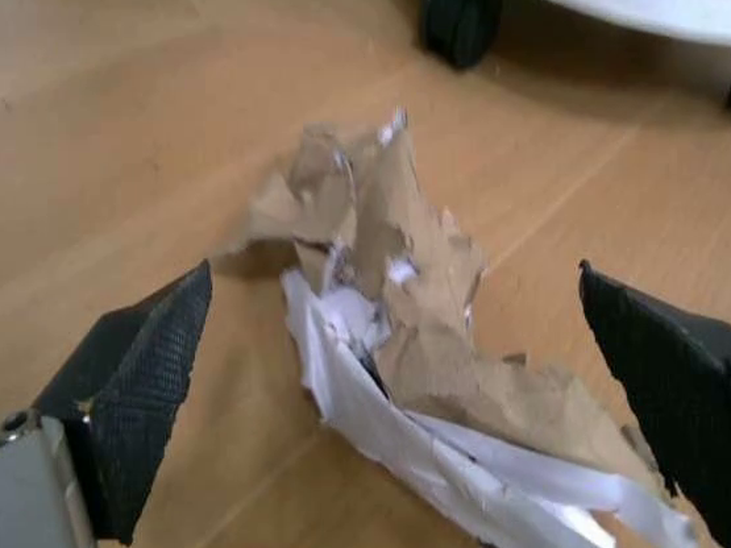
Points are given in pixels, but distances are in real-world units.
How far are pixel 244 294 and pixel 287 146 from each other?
96 millimetres

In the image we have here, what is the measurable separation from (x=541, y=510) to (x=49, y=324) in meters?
0.226

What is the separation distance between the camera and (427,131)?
0.301 m

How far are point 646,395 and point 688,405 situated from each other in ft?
0.037

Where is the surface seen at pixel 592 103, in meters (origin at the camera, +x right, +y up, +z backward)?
(0.174, 0.098, -0.333)

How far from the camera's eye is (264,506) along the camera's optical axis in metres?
0.170

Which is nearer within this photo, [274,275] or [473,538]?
[473,538]

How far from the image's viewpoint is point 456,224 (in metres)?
0.253

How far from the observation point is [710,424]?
0.080 metres

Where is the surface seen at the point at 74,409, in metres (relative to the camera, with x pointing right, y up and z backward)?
(-0.047, -0.016, -0.065)

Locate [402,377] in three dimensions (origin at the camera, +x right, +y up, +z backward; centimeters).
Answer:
(1.2, -2.7, -14.9)

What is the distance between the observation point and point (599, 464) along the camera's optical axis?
0.464 ft

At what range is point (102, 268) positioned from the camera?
0.732 ft

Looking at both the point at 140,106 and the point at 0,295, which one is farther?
the point at 140,106

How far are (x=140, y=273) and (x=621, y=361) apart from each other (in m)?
0.218

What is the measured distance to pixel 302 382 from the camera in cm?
19.8

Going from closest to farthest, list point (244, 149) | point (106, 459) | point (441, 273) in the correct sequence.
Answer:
point (106, 459) < point (441, 273) < point (244, 149)

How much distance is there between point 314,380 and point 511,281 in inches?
5.05

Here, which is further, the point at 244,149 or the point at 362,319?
the point at 244,149

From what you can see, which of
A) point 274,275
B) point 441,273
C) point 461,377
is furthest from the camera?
point 274,275

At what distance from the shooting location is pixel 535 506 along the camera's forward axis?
0.452 ft

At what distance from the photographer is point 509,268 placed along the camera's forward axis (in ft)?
0.799

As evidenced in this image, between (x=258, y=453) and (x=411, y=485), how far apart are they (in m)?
0.067
